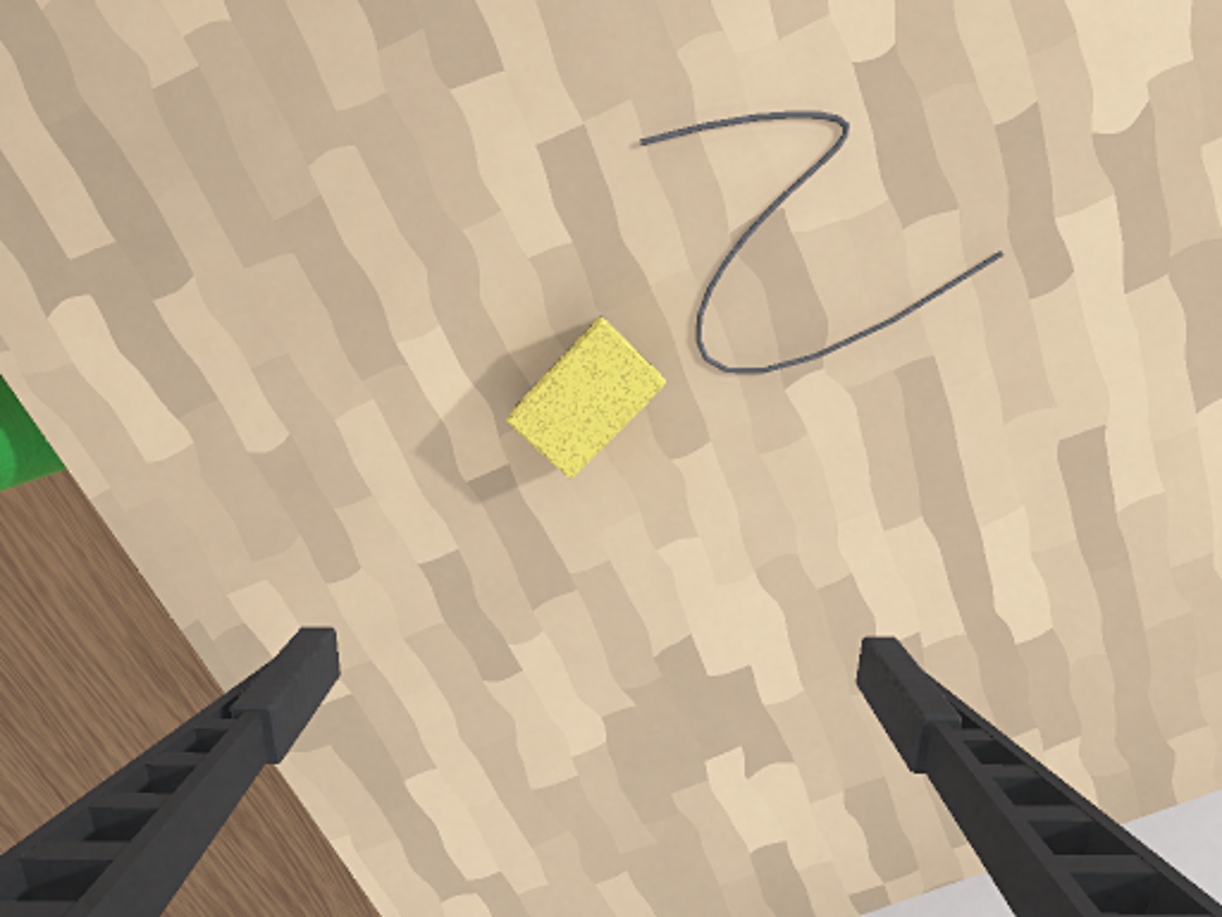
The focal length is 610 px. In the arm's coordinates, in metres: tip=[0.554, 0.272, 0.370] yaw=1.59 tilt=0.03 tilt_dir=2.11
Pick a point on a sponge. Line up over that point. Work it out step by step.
Sponge: at (585, 397)
Spot straight below the gripper: (593, 396)
Error right in the image ≈ -0.005 m
Error up in the image ≈ 0.000 m
Image right, in the arm's axes = (cos(yaw), sin(yaw)) = (cos(1.59), sin(1.59)) = (-0.019, 1.000)
Image up, in the arm's axes = (-sin(yaw), cos(yaw)) = (-1.000, -0.019)
Move = error right × image right + error up × image up = -0.005 × (-0.019, 1.000) + 0.000 × (-1.000, -0.019) = (0.000, -0.005) m
New position = tip + move = (0.554, 0.272) + (0.000, -0.005) = (0.554, 0.267) m
Length of the move = √(0.000² + (-0.005)²) = 0.005 m
Lined up before the move (within 0.02 m)? 0.005 < 0.02, so yes
